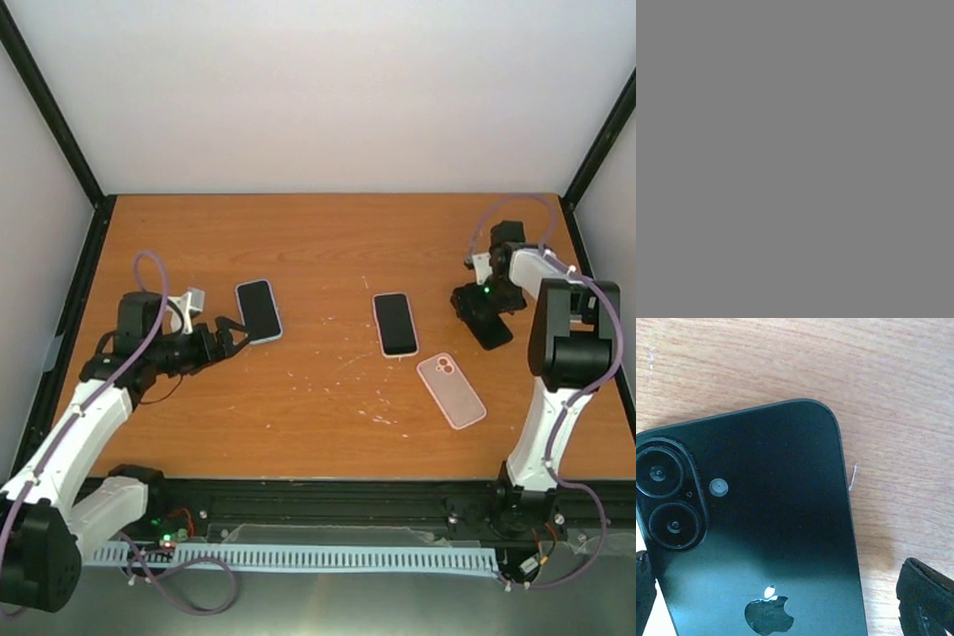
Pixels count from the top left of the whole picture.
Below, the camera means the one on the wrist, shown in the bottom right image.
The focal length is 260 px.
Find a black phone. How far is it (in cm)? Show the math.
Pixel: (755, 530)
Opposite edges: (645, 545), (851, 514)
Size in pixels = sqrt((851 - 645)**2 + (545 - 514)**2) = 208 px
Real size ~ 7.1 cm
Distance from the camera = focal length * real size / size in pixels = 260 * 7.1 / 208 = 8.9 cm
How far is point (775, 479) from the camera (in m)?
0.084
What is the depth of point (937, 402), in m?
0.088
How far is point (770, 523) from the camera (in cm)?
8.7
